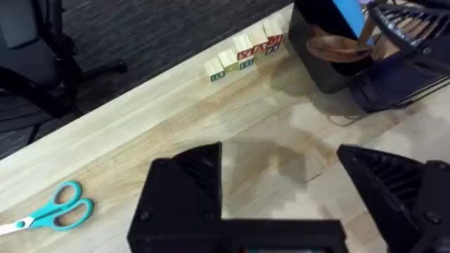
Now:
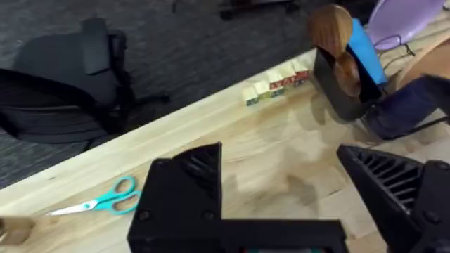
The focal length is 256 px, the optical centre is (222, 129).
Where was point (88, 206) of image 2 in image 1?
[23, 225]
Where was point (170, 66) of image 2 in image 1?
[123, 29]
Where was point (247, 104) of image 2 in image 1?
[212, 80]
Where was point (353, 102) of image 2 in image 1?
[336, 74]
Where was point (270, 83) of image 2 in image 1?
[237, 53]
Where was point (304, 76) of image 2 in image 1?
[277, 42]
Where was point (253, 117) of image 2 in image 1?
[219, 96]
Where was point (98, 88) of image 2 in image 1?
[31, 63]
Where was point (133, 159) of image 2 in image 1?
[75, 160]
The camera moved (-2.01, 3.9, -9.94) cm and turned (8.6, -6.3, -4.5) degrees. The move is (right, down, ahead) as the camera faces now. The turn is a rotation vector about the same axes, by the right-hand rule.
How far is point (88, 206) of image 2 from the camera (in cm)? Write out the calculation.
In image 1: (23, 225)
Lens distortion: small
With the camera's turn undone = (23, 225) rotated by (-8.6, 6.3, 4.5) degrees = (46, 247)
Disparity in x = 46 - 88 = -42 px
Pixels from centre = 46 - 222 = -176 px
Depth = (focal length * move right - pixels from centre * move ahead) / disparity = (256 * (-2.01) - (-176) * (-9.94)) / (-42) = (-514.56 - 1749.44) / (-42) = -2264 / (-42) = 53.9 cm
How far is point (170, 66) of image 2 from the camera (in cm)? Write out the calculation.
In image 1: (123, 29)
Lens distortion: small
With the camera's turn undone = (123, 29) rotated by (-8.6, 6.3, 4.5) degrees = (164, 68)
Disparity in x = 164 - 170 = -6 px, too small to triangulate
Estimated depth: about 173.0 cm
